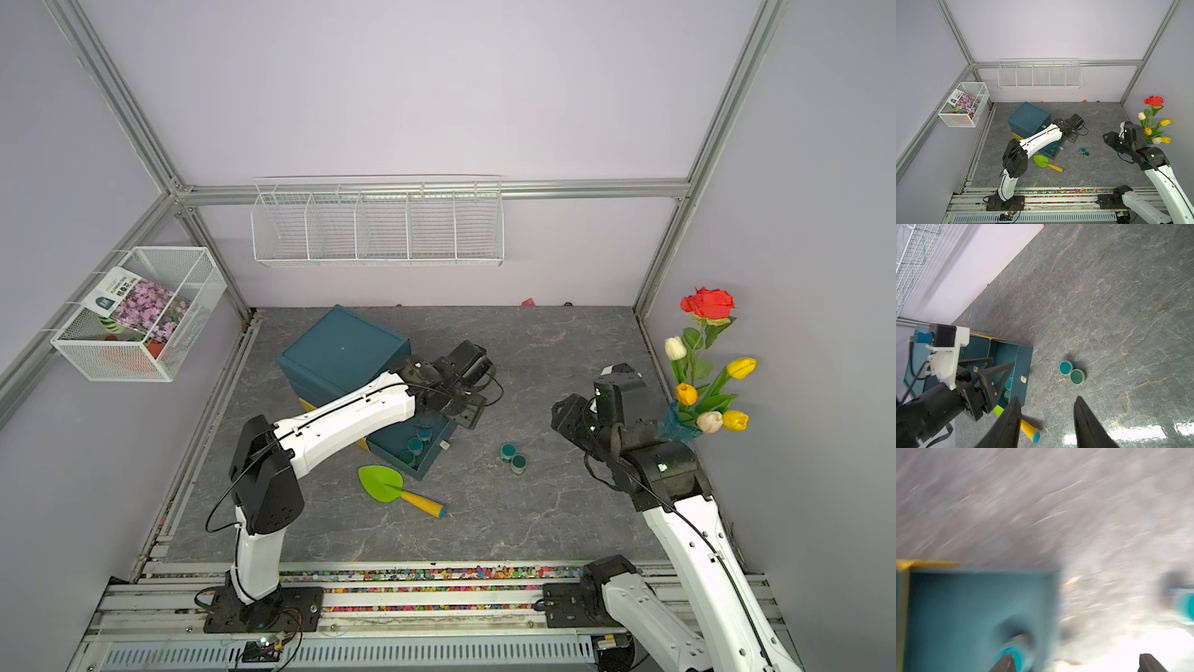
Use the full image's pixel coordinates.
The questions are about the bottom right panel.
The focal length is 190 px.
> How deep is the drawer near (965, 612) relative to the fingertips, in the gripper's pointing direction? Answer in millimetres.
119 mm
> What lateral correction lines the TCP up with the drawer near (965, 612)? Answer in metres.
left: 0.135 m
